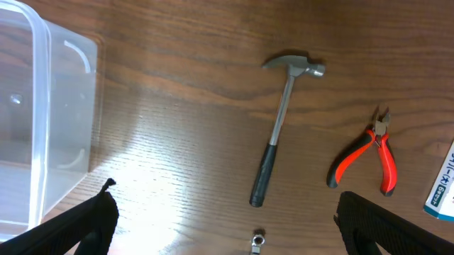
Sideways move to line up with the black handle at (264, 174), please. Approximately 45 millimetres right.
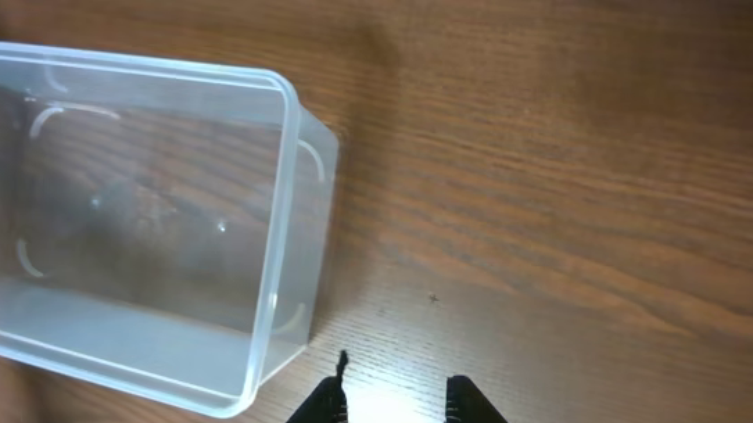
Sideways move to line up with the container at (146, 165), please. Approximately 201 millimetres left.
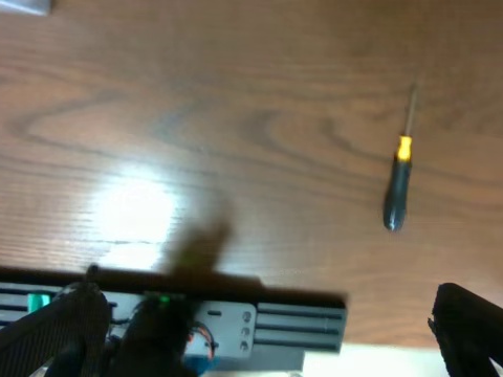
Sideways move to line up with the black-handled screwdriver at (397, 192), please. Approximately 133 millimetres right.
